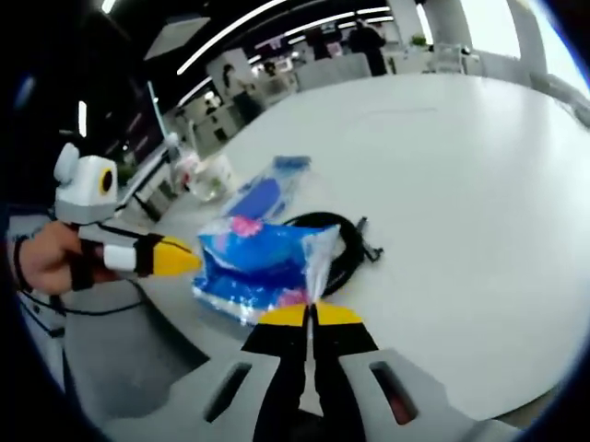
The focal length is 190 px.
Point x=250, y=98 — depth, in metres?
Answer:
~2.925 metres
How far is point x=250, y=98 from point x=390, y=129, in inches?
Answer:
~134.7 inches
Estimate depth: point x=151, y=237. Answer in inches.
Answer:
~5.7 inches
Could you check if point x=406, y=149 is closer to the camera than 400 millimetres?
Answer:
yes
